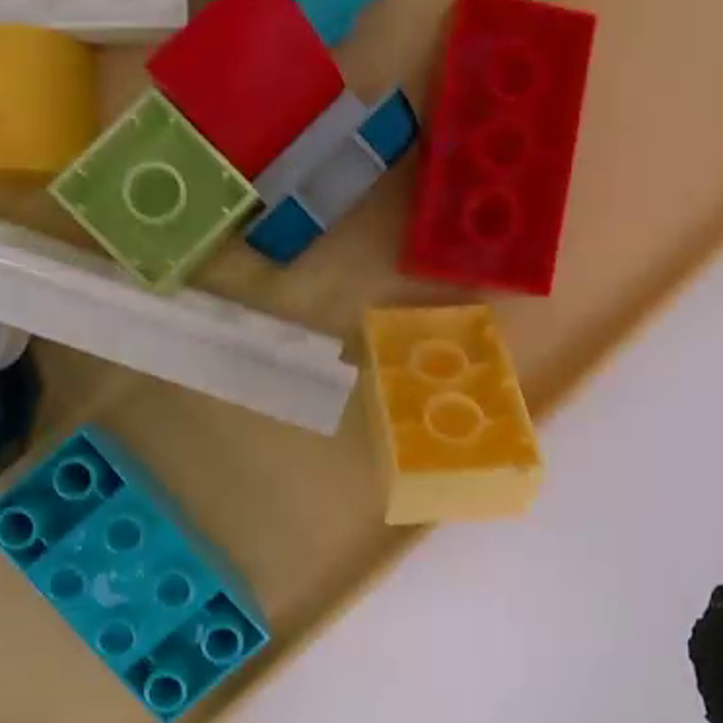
Prompt: is the teal block at (123, 574) left of the jaws
Write 1 for yes and 0 for no.
Response: 1

Prompt: From the TCP, which is closer: the small yellow block at (451, 418) or the red block at (502, 140)?
Response: The small yellow block.

Prompt: In the gripper's camera frame: up or down to point at the long white bar at (103, 308)?
Response: Up.

Prompt: left or right for the long white bar at (103, 308)
Response: Left.

Prompt: Can you confirm the light green block at (154, 187) lies to the right of the end effector? Write 1 for yes and 0 for no.
Response: 0

Prompt: How far back from the lens is the long white bar at (103, 308)? A rough figure will do.
Response: 143 mm.

Prompt: gripper pushed 70 mm where it points... still short of the light green block at (154, 187)? Write 1 for yes and 0 for no.
Response: 1

